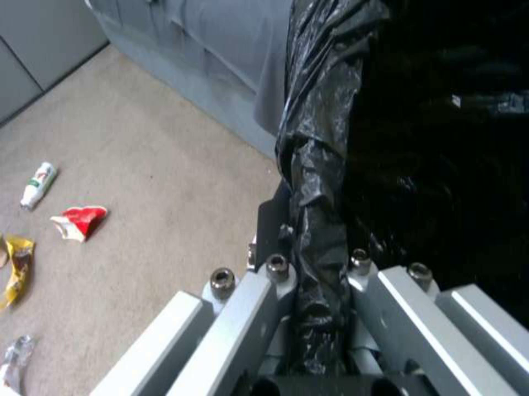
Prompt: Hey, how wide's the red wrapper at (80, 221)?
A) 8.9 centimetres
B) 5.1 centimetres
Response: A) 8.9 centimetres

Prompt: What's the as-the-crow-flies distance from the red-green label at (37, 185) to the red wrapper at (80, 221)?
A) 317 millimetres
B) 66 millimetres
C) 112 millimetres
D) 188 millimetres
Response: A) 317 millimetres

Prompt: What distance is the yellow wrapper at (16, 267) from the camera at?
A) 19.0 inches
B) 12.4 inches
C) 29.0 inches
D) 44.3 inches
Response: C) 29.0 inches

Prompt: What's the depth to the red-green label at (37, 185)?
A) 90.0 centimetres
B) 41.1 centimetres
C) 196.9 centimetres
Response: A) 90.0 centimetres

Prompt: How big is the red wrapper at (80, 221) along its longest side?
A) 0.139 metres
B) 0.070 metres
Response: A) 0.139 metres

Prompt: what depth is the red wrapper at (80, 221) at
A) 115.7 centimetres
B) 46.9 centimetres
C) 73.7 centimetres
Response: C) 73.7 centimetres

